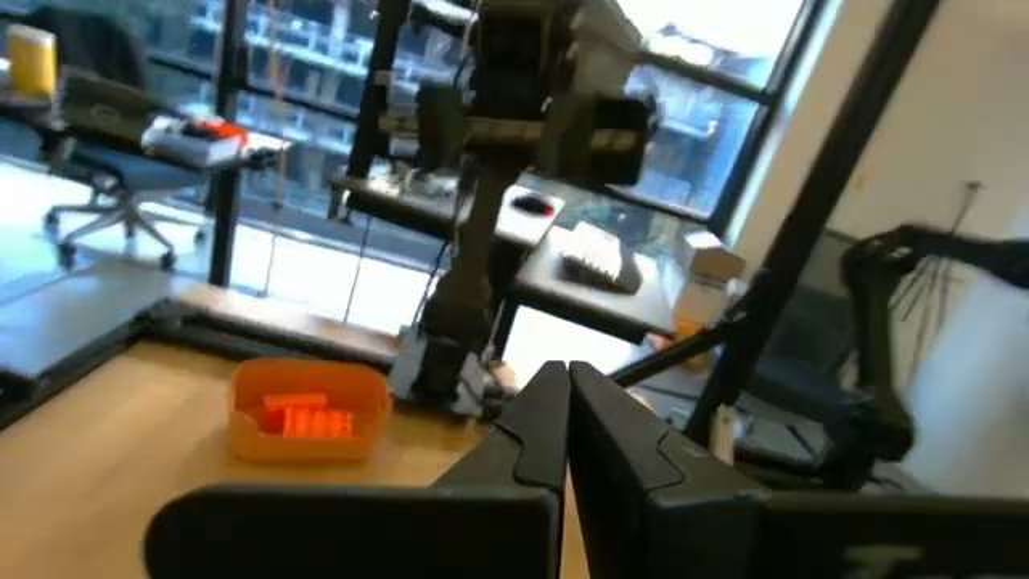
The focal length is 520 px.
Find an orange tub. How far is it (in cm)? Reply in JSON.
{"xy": [314, 454], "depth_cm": 51.6}
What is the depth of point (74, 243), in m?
2.494
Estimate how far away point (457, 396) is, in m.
0.668
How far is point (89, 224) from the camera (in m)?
2.537
